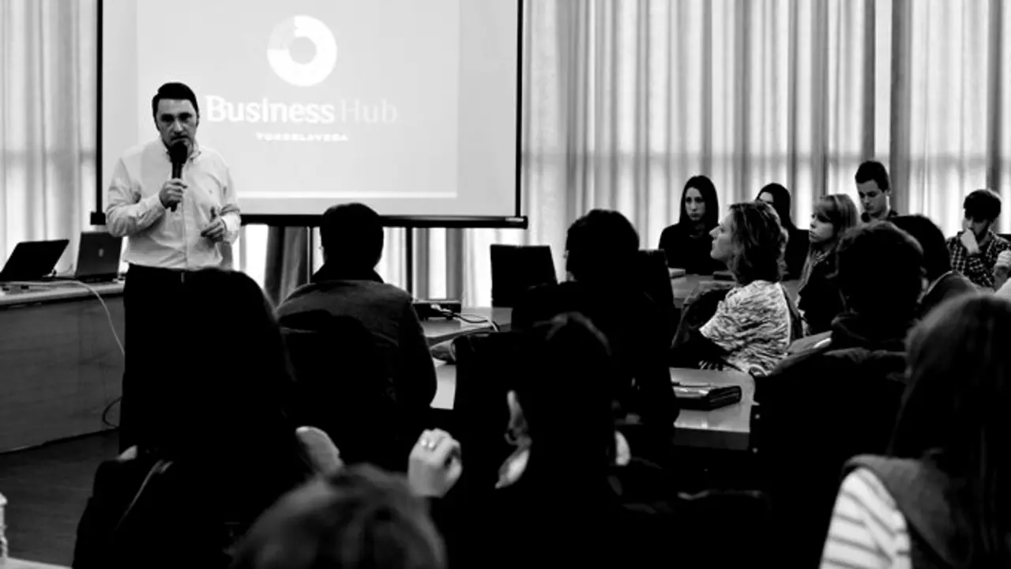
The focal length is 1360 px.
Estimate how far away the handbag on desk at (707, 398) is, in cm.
347.1
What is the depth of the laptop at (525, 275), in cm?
619.9
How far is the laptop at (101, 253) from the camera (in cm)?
671.1
